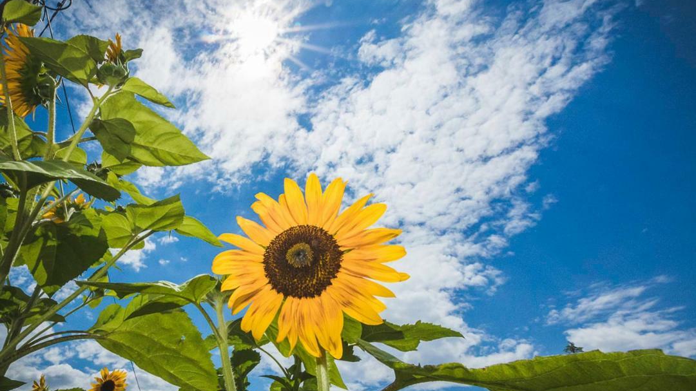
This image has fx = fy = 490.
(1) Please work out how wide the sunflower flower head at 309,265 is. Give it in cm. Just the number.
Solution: 18.4
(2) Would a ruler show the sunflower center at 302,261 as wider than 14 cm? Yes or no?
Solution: no
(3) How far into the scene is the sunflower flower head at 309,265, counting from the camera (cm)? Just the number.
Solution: 48.8
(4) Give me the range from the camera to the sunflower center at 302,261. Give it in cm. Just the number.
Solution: 48.9
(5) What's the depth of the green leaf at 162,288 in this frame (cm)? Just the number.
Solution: 42.9
